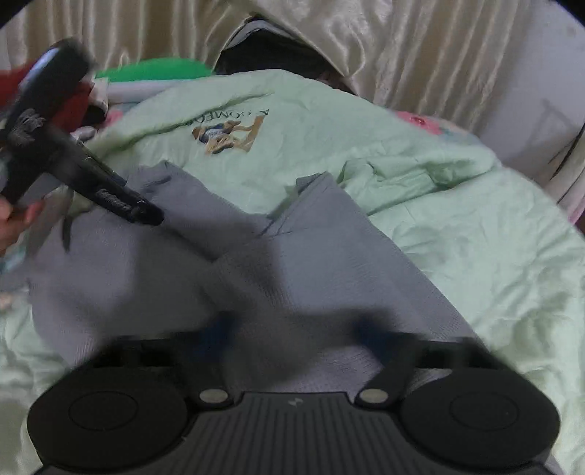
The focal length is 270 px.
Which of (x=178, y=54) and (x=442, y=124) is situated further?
(x=442, y=124)

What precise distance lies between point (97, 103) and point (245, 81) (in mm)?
311

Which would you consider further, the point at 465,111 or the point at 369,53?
the point at 465,111

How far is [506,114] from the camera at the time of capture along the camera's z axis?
1.03 m

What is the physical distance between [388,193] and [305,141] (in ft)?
0.54

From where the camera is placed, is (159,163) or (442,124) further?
(442,124)

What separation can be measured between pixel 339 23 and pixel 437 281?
2.513 feet

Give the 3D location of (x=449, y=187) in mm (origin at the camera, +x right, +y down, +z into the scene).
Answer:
(242, -106, 372)

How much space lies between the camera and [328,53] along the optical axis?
2.034 ft

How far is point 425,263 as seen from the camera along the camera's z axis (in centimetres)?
28.2

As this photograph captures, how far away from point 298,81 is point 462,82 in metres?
1.03

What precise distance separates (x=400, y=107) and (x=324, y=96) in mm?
751

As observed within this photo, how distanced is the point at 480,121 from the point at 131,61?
5.447ft

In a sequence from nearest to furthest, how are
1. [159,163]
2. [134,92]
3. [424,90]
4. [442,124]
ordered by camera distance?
[159,163] < [134,92] < [442,124] < [424,90]

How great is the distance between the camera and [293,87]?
1.712 feet

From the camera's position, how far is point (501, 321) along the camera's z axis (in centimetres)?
28.1

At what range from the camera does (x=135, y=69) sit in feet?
1.44

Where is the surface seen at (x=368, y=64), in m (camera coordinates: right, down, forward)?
(0.226, -0.577, 0.666)

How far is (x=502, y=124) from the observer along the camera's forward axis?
107.0 centimetres

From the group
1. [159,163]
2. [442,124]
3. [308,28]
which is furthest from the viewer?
[442,124]

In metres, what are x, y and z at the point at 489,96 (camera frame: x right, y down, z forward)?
(1.054, -0.857, 1.010)

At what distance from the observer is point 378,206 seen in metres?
0.34

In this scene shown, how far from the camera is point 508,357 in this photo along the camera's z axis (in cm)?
24.1
